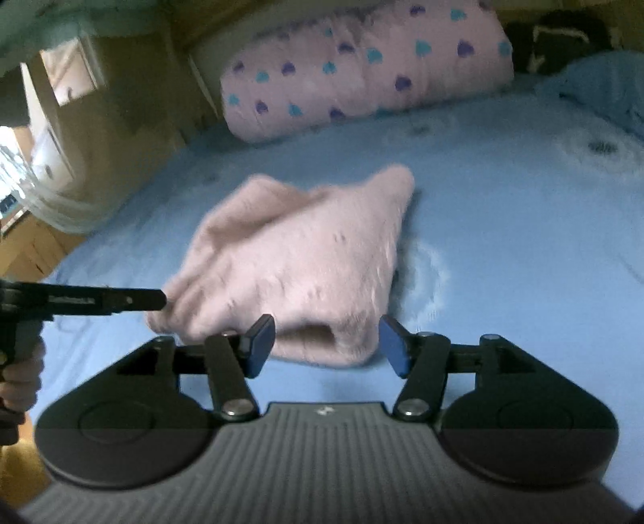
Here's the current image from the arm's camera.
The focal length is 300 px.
dist point (534,267) to point (330,44) (millimetres)? -> 749
Point (192,442) vs point (162,152), which is nearer the lens? -> point (192,442)
Estimate the camera's range to point (534,267). Measure in millimetres. -> 204
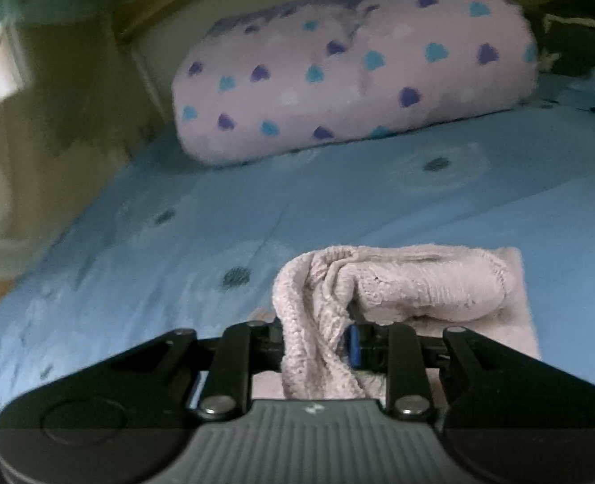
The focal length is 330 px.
dist point (109,47) to point (245,222) (millimetres)? -> 1185
Point (531,221) vs point (558,324), which is nearer the lens? -> point (558,324)
Estimate the camera's range to point (245,222). Measure in millimetres. -> 574
